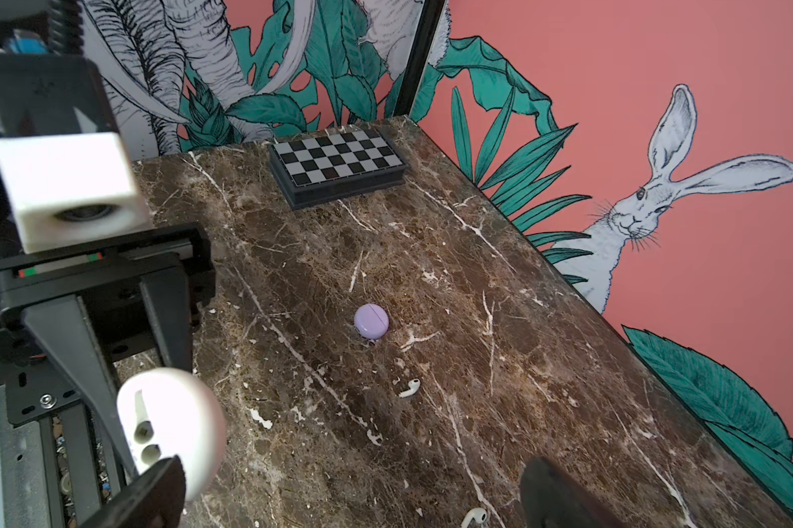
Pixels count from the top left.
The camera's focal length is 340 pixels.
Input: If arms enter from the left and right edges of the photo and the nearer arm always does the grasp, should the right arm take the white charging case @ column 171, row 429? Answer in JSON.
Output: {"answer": "no"}
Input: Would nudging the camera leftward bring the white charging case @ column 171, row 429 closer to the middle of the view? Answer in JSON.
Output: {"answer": "yes"}
